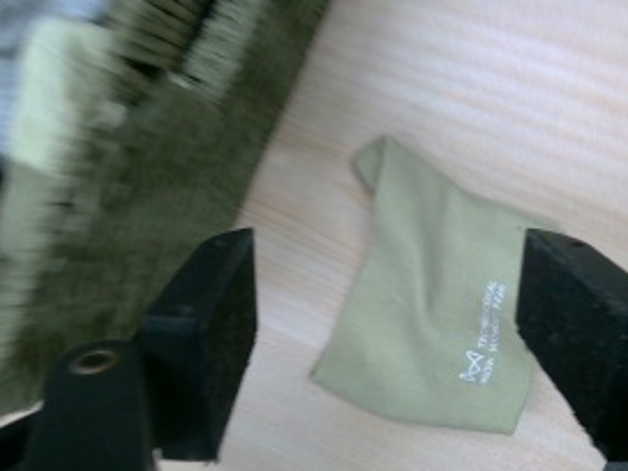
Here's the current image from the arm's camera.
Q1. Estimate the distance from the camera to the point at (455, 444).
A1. about 0.209m

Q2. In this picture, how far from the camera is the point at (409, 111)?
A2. about 0.209m

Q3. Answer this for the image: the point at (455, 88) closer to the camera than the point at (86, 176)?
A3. no

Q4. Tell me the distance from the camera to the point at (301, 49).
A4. about 0.203m

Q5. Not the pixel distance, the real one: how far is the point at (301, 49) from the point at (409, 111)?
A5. about 0.051m

